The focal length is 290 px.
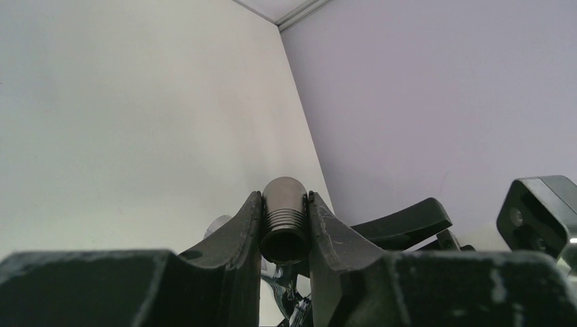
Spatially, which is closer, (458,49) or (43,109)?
(43,109)

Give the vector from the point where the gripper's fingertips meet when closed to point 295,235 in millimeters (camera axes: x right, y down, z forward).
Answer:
(4, 10, -35)

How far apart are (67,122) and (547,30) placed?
2.922 ft

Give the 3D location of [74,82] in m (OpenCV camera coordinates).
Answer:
(-0.261, -0.100, 0.351)

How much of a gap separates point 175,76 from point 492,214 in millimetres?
754

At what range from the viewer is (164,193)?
0.41 m

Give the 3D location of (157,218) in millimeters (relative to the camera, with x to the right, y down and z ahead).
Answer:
(-177, 72, 390)

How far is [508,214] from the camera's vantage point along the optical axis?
0.16 meters

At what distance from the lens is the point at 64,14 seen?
36.4cm

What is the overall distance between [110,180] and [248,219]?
0.32 metres

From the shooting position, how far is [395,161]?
2.606 feet

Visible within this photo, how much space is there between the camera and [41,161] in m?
0.30

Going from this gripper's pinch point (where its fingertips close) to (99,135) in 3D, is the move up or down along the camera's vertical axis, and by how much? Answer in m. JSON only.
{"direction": "up", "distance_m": 0.053}

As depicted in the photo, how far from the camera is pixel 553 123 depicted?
2.060 ft

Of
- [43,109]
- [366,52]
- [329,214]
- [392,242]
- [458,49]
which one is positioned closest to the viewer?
[329,214]

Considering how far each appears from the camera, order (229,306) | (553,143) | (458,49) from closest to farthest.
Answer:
1. (229,306)
2. (553,143)
3. (458,49)

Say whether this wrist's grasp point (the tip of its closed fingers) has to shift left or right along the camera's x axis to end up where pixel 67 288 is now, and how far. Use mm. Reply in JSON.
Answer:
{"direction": "left", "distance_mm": 23}

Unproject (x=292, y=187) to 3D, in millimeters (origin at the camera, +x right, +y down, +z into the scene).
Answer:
(1, 11, 136)

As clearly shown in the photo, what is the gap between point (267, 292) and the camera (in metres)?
0.52

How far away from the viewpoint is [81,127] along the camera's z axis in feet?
1.12

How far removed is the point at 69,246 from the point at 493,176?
812 mm

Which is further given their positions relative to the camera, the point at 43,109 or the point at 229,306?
the point at 43,109

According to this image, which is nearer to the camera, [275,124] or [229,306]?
[229,306]

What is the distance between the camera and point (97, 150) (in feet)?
1.15

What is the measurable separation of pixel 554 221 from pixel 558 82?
0.69m

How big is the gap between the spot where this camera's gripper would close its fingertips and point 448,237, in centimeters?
10.8

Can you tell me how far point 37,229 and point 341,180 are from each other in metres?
0.71
